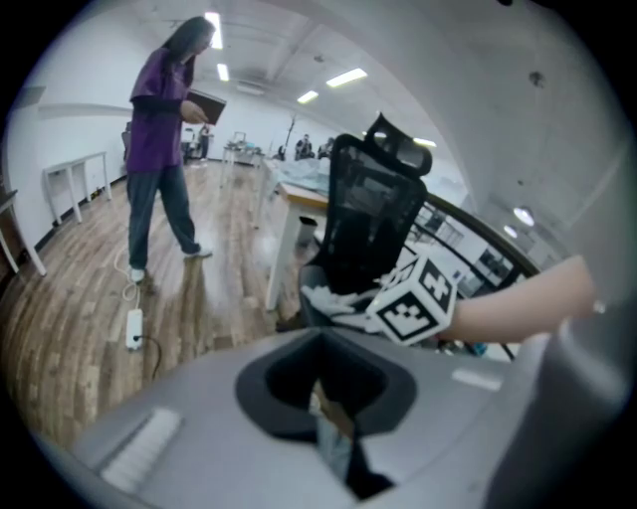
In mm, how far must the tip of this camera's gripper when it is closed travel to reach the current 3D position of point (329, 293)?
211

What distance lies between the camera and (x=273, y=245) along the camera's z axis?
151.4 centimetres

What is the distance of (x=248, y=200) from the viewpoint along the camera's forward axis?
2.26 metres

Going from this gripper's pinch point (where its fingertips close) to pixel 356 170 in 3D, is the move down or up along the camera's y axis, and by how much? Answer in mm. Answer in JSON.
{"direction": "up", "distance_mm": 349}

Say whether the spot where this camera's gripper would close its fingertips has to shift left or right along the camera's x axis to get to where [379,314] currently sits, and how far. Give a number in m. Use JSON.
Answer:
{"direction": "right", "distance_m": 0.062}

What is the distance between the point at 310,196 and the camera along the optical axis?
539 millimetres

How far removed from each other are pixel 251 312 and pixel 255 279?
28.5cm

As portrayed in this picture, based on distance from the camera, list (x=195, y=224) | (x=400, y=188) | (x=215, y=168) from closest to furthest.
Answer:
(x=400, y=188) < (x=195, y=224) < (x=215, y=168)

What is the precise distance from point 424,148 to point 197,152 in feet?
20.71

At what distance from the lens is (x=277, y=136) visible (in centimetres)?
421.9

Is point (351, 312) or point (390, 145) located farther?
point (390, 145)

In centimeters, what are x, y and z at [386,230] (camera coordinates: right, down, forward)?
(29.5, -11.0, 61.4)

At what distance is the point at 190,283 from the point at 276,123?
5635 millimetres

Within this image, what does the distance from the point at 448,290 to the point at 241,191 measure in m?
3.15

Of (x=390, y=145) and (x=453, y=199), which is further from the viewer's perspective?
(x=453, y=199)

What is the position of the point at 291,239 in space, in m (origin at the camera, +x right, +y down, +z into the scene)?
(-0.115, -0.067, 0.610)

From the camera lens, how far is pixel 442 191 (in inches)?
150.32

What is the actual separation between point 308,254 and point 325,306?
130.4 centimetres

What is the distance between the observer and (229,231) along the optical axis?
1.44 m

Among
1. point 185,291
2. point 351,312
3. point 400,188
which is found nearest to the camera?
point 351,312

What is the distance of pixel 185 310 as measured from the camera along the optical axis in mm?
679

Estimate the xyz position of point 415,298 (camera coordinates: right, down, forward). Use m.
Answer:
(0.096, 0.043, 0.130)

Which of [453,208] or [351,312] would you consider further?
[453,208]

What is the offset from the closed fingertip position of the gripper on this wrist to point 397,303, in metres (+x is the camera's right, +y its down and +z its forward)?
(0.075, -0.002, 0.033)

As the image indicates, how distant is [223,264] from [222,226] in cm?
65.1

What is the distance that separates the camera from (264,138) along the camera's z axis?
414.3 cm

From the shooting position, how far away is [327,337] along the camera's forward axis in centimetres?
9.7
